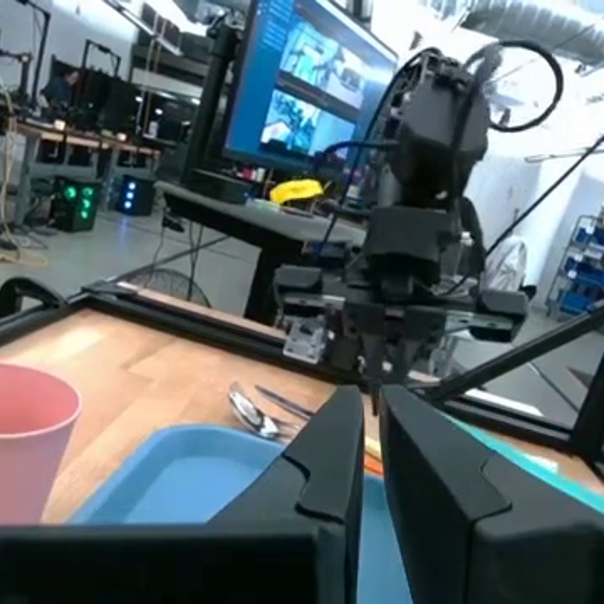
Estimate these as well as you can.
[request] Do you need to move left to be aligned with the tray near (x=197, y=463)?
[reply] yes
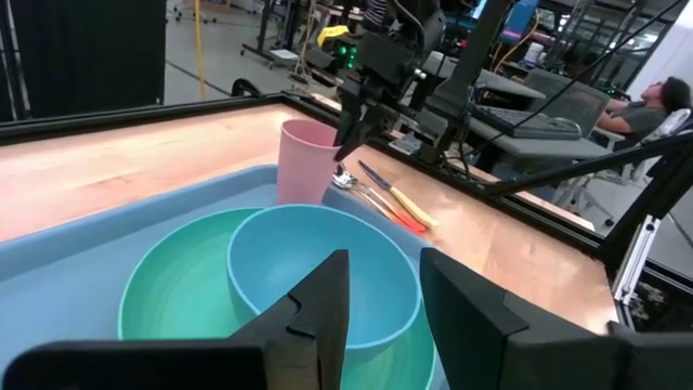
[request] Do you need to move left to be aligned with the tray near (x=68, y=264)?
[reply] yes
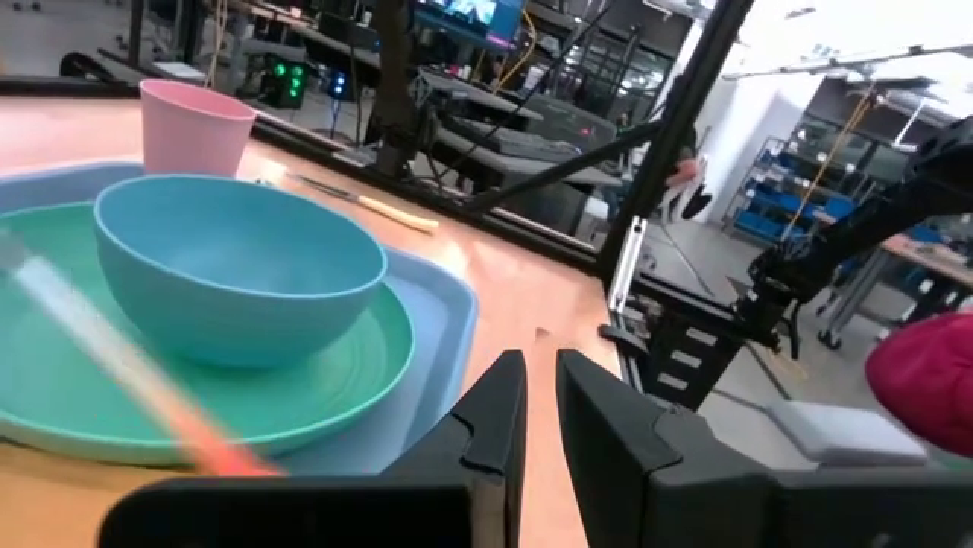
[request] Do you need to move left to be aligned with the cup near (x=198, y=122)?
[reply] yes
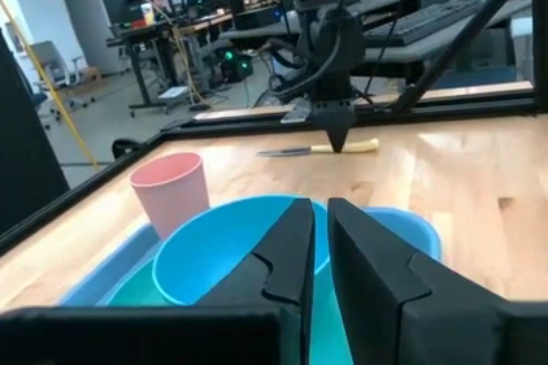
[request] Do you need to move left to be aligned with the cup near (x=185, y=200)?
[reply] yes
